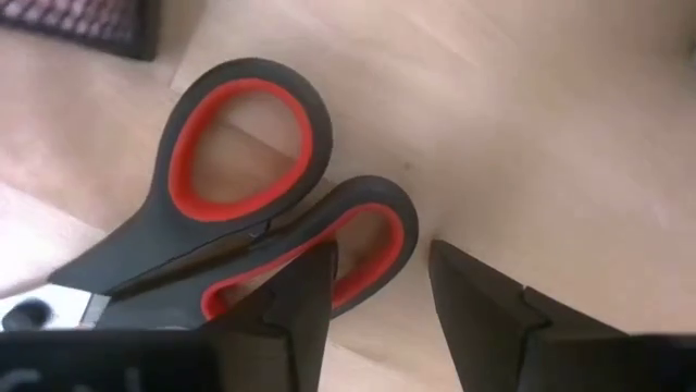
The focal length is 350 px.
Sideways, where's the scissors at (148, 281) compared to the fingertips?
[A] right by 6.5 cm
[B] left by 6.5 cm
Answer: [B]
